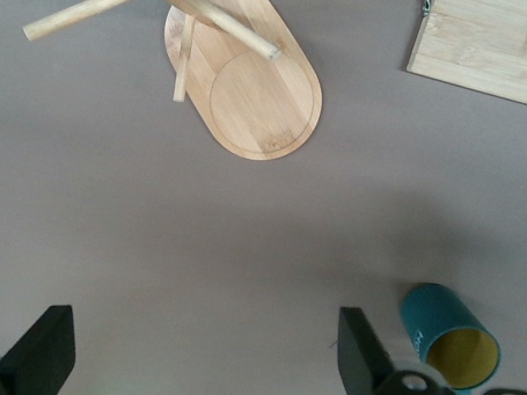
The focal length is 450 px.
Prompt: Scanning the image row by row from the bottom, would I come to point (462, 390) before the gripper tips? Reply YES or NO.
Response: YES

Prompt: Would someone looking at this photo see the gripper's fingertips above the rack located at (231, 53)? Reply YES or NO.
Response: NO

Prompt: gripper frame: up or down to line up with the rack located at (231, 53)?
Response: up

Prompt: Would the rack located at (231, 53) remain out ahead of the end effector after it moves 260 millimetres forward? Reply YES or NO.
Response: YES

